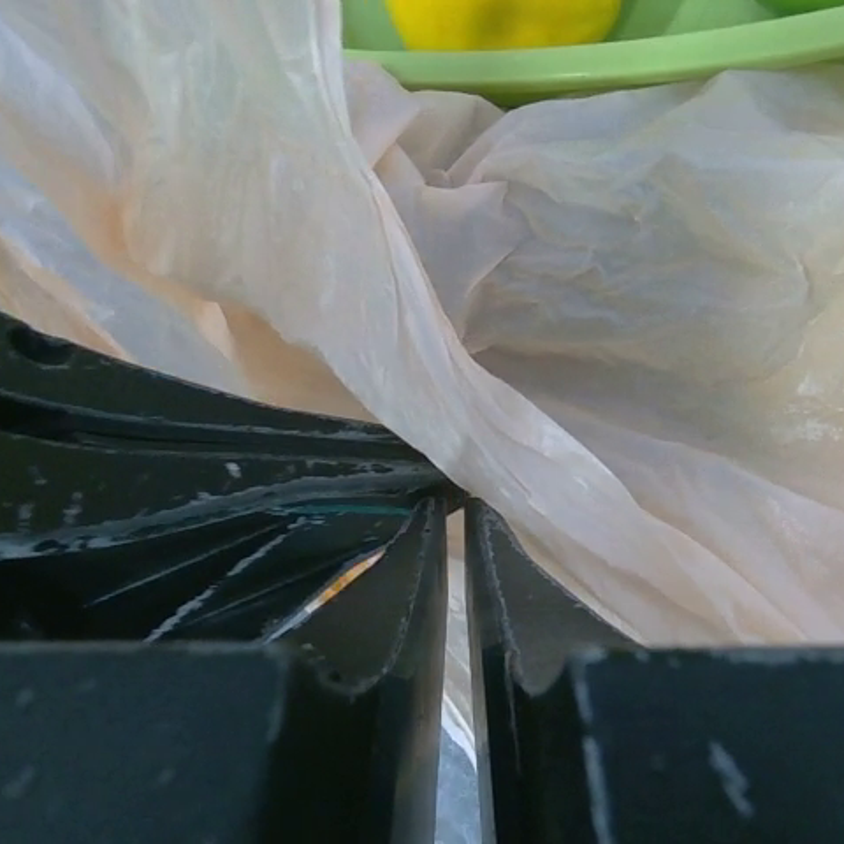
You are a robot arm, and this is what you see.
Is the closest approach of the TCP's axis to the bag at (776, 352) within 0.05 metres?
no

